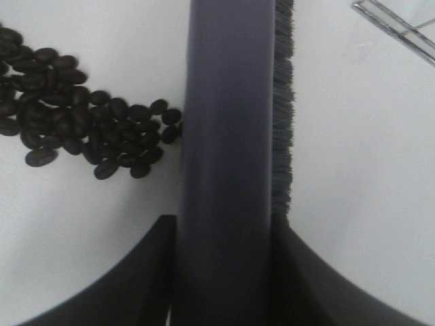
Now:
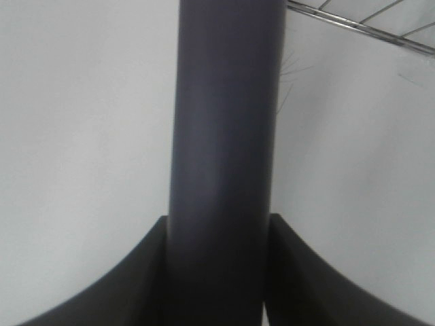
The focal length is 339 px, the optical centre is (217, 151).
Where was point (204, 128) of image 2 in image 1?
moved
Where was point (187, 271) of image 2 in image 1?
moved
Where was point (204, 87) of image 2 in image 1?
moved
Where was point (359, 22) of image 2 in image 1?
out of view
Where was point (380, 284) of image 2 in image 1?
out of view
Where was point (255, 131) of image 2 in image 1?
moved
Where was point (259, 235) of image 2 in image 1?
on the gripper
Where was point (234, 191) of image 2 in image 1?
moved
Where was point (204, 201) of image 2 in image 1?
moved
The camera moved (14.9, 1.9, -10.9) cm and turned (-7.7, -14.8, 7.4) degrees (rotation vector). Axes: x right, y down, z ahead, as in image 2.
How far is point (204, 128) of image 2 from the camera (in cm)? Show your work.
Same point in image 1: it moved, so can't triangulate
Depth ~ 8.8 cm
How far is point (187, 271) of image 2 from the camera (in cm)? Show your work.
Same point in image 1: it moved, so can't triangulate
Depth ~ 9.1 cm
